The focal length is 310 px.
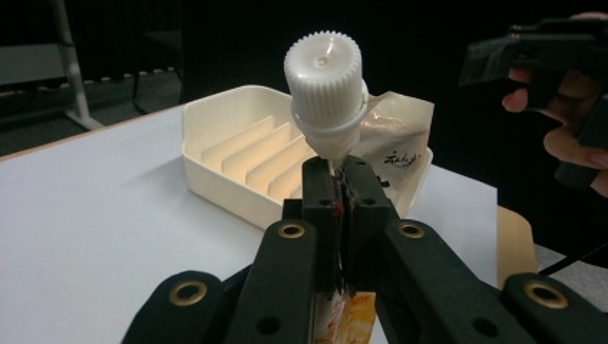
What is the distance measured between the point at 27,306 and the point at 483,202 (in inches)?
19.43

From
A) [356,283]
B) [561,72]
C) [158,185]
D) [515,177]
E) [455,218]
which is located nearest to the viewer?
[356,283]

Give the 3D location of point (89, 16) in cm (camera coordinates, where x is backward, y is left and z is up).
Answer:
(-184.2, 127.5, 92.9)

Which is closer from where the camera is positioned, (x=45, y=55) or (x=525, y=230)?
(x=525, y=230)

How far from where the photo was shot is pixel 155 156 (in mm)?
387

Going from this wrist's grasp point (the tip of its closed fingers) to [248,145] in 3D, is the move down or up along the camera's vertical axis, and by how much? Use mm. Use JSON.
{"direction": "up", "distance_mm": 33}

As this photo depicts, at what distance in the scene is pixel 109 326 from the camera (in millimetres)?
209

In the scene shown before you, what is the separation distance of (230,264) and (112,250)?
99 mm

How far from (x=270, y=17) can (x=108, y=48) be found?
1.482m

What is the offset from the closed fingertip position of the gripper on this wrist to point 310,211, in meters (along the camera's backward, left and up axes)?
(0.034, 0.009, -0.003)

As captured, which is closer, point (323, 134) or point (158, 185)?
point (323, 134)

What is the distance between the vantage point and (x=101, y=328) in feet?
0.677

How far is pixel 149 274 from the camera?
0.247 metres

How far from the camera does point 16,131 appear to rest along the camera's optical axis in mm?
1442

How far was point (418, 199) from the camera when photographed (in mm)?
404

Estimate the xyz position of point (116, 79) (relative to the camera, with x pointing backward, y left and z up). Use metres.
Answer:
(-2.109, 1.271, 0.630)

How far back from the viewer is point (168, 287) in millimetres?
57

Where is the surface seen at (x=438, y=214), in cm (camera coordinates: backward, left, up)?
(-38.6, -16.9, -5.3)

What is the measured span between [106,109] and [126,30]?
25.52 inches

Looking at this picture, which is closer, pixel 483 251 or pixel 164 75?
pixel 483 251

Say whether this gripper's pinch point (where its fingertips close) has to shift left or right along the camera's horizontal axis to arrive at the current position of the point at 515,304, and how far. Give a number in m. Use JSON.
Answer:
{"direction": "right", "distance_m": 0.027}

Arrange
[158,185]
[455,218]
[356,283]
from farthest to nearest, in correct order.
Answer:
[455,218], [158,185], [356,283]

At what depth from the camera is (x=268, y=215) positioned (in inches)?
11.17

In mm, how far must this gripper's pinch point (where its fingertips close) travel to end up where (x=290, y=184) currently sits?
178

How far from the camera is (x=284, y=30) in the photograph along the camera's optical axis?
1072 mm

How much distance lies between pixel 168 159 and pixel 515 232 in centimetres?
45.9

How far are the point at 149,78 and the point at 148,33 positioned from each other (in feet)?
2.269
